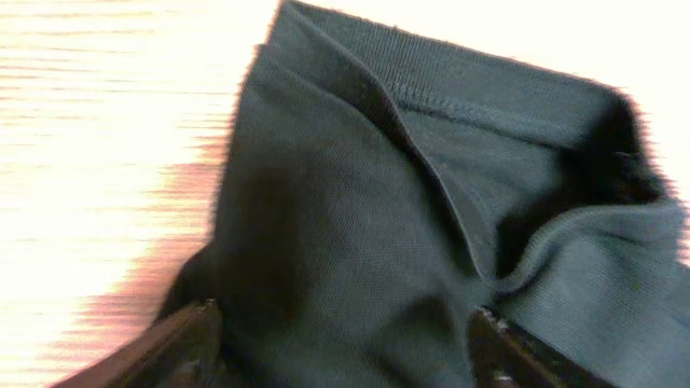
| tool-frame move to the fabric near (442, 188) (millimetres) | 33 right, then 22 up, then 37 forward |
